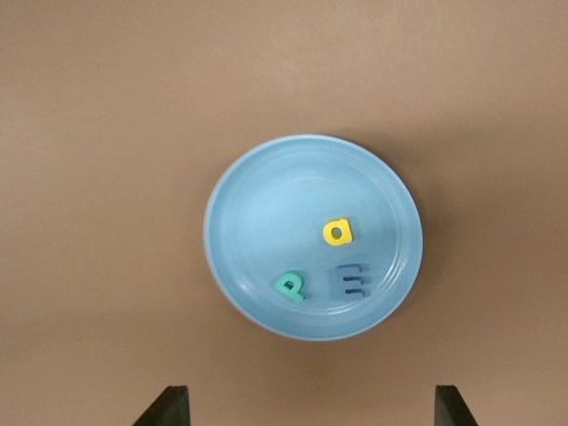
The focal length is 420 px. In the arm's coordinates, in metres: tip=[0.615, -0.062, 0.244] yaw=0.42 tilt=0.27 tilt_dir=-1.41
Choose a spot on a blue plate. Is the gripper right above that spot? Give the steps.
Blue plate: pixel (313, 232)
Going straight down, the gripper lands at: (346, 214)
Error right in the image ≈ -0.031 m
Error up in the image ≈ -0.018 m
Image right, in the arm's axes = (cos(yaw), sin(yaw)) = (cos(0.42), sin(0.42)) = (0.913, 0.408)
Image up, in the arm's axes = (-sin(yaw), cos(yaw)) = (-0.408, 0.913)
Move = error right × image right + error up × image up = -0.031 × (0.913, 0.408) + (-0.018) × (-0.408, 0.913) = (-0.021, -0.029) m
Goal = tip + move = (0.615, -0.062) + (-0.021, -0.029) = (0.594, -0.091) m
Distance to move = √((-0.021)² + (-0.029)²) = 0.036 m
Lined up (within 0.02 m)? 0.036 ≥ 0.02, so no
